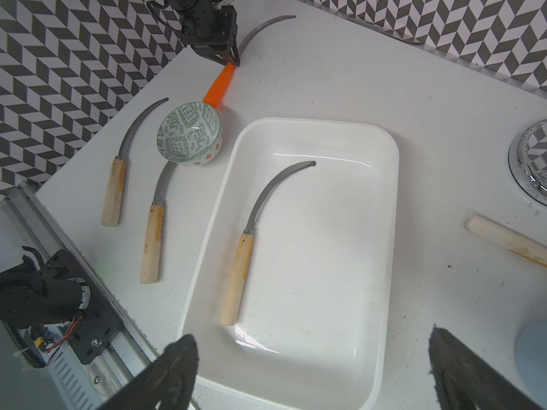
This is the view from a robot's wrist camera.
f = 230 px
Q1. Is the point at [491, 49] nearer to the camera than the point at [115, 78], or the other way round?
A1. The point at [491, 49]

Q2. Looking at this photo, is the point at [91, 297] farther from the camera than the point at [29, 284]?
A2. Yes

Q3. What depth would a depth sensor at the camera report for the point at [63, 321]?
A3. Around 37.6 cm

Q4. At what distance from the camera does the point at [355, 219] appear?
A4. Around 35.1 cm

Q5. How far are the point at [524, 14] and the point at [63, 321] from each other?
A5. Around 82.6 cm

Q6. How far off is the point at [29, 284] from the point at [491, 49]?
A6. Around 77.7 cm

